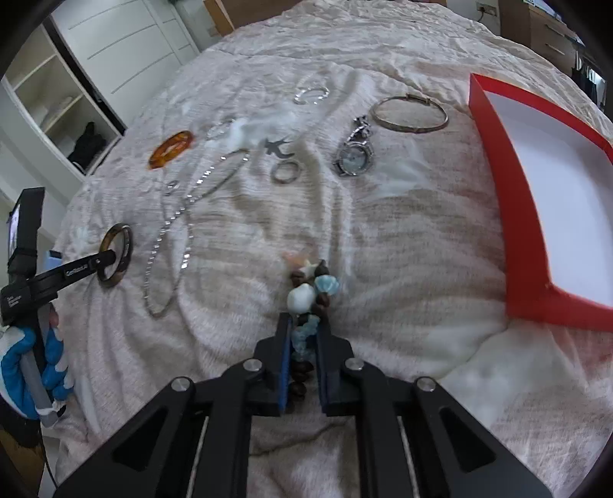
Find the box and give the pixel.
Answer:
(509,184)

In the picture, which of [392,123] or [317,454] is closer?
[317,454]

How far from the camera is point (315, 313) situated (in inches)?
4.28

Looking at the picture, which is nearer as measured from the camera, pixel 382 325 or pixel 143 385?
pixel 382 325

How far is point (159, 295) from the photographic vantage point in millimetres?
155

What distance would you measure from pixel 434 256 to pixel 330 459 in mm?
109

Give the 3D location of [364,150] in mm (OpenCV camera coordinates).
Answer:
(43, -76, 149)

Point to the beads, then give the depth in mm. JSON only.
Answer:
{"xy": [310, 295], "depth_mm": 110}

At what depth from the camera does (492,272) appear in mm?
90

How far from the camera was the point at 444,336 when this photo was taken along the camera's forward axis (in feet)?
0.276

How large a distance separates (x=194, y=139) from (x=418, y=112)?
0.263 m

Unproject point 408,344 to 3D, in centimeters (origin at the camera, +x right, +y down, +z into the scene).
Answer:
(4.5, 3.7, 8.9)

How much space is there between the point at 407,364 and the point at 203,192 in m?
0.187

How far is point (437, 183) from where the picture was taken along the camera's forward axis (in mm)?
121

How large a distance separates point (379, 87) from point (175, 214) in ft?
0.774

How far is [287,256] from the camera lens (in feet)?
0.428

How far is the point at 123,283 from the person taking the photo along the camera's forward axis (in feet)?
0.591

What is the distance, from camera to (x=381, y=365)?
89 mm
